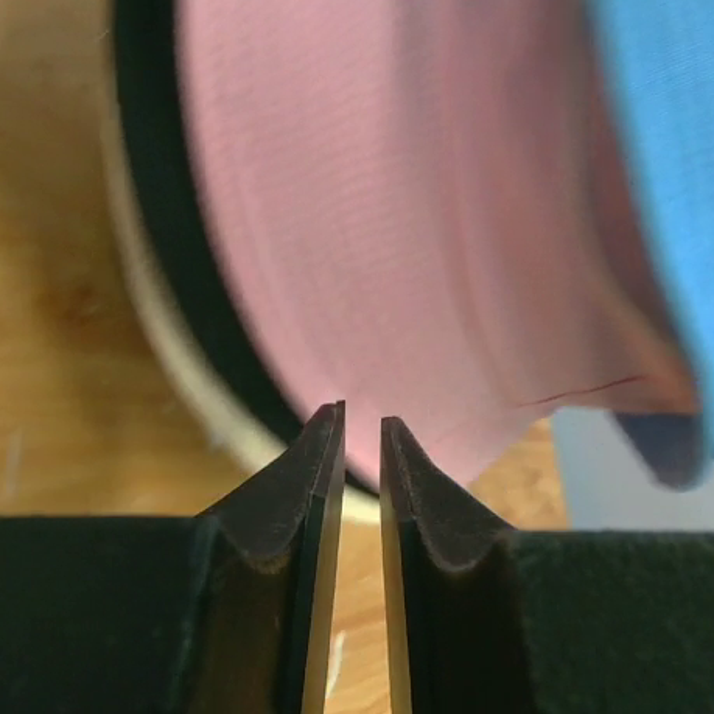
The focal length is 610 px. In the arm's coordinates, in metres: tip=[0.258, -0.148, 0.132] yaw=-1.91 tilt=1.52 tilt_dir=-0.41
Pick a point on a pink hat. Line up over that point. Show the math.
Pink hat: pixel (422, 227)
Where the gripper would land: (56, 511)
Error right in the image ≈ -0.008 m, ignoring height (the point only appears right of the landing spot because of the viewpoint)
Error up in the image ≈ 0.049 m
Image right, in the arm's axes = (cos(yaw), sin(yaw)) = (cos(-1.91), sin(-1.91)) = (-0.333, -0.943)
Image up, in the arm's axes = (-sin(yaw), cos(yaw)) = (0.943, -0.333)
Move = error right × image right + error up × image up = -0.008 × (-0.333, -0.943) + 0.049 × (0.943, -0.333) = (0.049, -0.009) m
Target = tip + move = (0.258, -0.148) + (0.049, -0.009) = (0.307, -0.157) m
Length of the move = √(0.049² + (-0.009)²) = 0.050 m
Lined up before moving (within 0.02 m)? 0.050 ≥ 0.02, so no
